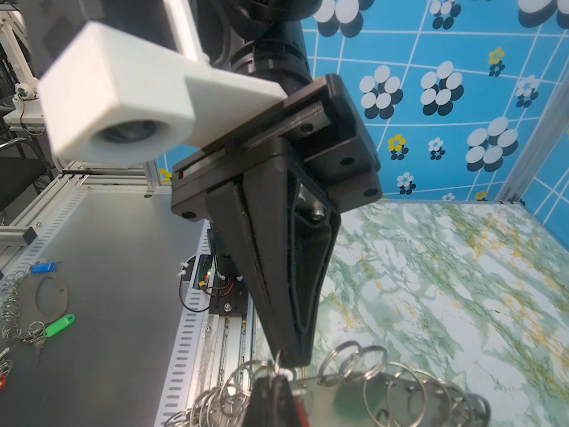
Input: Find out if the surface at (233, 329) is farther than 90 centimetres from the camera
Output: No
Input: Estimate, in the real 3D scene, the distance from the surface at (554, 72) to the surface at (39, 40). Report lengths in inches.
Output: 39.0 inches
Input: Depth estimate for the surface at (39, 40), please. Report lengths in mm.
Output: 79 millimetres
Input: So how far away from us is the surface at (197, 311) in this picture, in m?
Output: 0.534 metres
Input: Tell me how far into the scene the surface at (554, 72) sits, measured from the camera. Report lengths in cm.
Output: 74.2 centimetres
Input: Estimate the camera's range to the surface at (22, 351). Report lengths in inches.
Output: 17.9 inches
